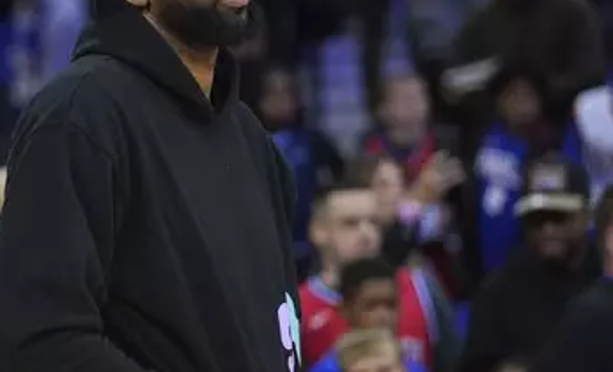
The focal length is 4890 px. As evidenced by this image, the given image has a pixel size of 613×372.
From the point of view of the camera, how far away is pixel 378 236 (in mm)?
19538

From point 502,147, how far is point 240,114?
14.8 meters

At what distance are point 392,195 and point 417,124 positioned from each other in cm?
258

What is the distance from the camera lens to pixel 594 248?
19.3 metres

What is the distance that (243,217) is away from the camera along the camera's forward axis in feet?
26.0

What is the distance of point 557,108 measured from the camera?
24287 millimetres

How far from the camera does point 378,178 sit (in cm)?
2124

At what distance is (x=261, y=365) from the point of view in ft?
25.7

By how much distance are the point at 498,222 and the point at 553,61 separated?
8.69 ft

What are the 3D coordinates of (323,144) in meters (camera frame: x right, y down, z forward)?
(0.09, -0.22, 25.91)

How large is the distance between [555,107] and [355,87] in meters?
7.50

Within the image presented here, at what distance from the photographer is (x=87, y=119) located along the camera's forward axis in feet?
25.0

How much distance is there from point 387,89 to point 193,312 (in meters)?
16.3

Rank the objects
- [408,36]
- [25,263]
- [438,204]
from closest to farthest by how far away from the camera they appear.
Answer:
[25,263]
[438,204]
[408,36]

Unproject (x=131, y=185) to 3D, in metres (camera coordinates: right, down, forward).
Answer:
(-0.27, 0.00, 7.70)

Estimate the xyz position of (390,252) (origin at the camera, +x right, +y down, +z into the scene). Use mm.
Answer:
(357, 282, 20773)

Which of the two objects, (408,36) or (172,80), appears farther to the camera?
(408,36)

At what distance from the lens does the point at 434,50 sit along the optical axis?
28.8m

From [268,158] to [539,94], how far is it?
15.6 meters

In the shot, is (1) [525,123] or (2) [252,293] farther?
(1) [525,123]

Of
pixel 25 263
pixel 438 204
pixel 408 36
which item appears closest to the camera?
pixel 25 263

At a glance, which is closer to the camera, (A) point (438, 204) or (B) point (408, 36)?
(A) point (438, 204)

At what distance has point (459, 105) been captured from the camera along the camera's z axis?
25.1 m
